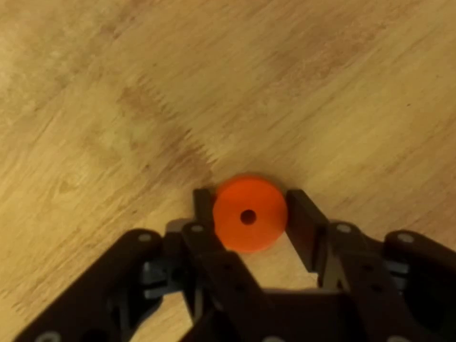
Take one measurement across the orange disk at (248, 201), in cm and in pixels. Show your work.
True span ≈ 3.7 cm
Edges: (246, 173), (254, 252)
Apparent span = √((254 − 246)² + (252 − 173)²) = 79 px
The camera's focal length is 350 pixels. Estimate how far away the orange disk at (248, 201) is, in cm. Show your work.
Depth = focal length × true span ÷ apparent span = 350 × 3.7 ÷ 79 = 16.4 cm
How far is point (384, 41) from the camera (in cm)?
15.4
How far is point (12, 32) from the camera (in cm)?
15.9
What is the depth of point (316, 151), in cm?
16.6
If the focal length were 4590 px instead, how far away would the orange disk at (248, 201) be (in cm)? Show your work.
Depth = focal length × true span ÷ apparent span = 4590 × 3.7 ÷ 79 = 215.0 cm
